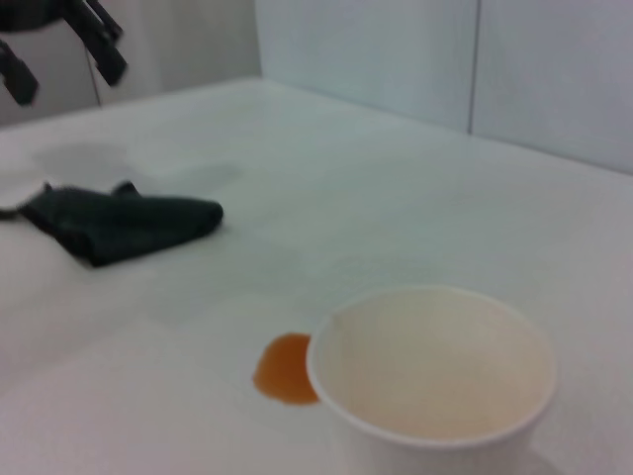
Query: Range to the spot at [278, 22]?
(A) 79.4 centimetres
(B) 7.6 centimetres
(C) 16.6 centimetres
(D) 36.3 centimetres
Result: A
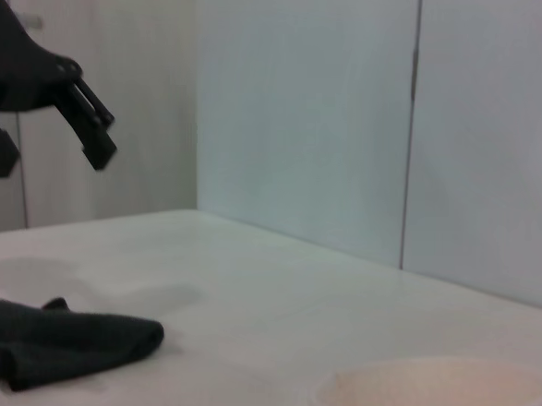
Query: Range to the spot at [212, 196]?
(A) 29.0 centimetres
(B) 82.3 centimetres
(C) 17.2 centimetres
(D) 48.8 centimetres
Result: B
